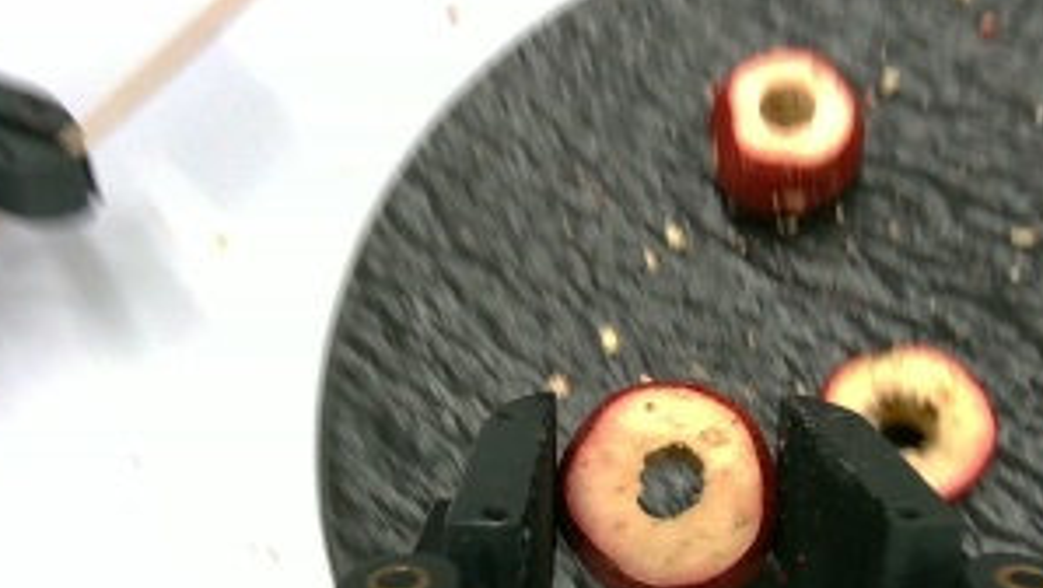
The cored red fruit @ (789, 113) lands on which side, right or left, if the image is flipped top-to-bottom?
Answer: Right
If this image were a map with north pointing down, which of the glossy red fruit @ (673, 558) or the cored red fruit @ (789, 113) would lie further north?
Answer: The glossy red fruit
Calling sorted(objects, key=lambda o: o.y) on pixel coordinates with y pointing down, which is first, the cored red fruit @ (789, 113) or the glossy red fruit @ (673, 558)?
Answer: The cored red fruit
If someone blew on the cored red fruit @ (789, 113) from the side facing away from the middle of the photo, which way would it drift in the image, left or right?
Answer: Left
